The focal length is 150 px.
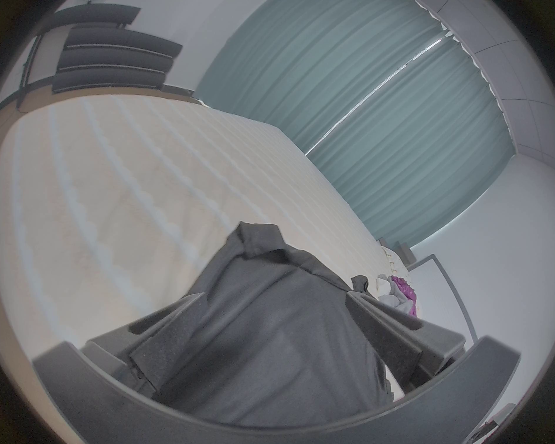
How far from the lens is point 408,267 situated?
4.329ft

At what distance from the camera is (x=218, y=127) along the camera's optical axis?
16.01 inches

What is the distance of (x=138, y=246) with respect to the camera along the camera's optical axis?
12.2 centimetres

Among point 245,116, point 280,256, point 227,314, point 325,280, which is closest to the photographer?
point 227,314

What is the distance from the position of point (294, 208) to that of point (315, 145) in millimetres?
1250

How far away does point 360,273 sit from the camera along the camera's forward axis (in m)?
0.50

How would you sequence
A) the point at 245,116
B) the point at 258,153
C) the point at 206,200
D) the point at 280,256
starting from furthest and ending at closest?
1. the point at 245,116
2. the point at 258,153
3. the point at 280,256
4. the point at 206,200

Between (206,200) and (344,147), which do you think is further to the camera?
(344,147)

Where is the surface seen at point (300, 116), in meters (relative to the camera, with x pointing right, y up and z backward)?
(0.226, 1.030, -1.301)

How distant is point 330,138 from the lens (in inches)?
51.80

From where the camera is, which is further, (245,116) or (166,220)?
(245,116)

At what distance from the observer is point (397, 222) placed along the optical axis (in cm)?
145.6

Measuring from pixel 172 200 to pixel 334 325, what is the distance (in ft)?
1.13

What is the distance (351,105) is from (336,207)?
3.589ft

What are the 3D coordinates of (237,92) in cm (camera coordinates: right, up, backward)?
(-44.4, 143.2, -133.9)

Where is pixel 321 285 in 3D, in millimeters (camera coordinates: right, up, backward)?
(90, -129, -291)

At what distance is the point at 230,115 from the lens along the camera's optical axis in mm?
563

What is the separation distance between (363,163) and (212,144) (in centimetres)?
145.9

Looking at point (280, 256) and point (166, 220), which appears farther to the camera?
point (280, 256)

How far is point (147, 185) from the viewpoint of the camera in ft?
0.53

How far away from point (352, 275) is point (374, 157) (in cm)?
133.9

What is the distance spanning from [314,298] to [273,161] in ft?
1.53

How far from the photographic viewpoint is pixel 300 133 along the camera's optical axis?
1.38 metres
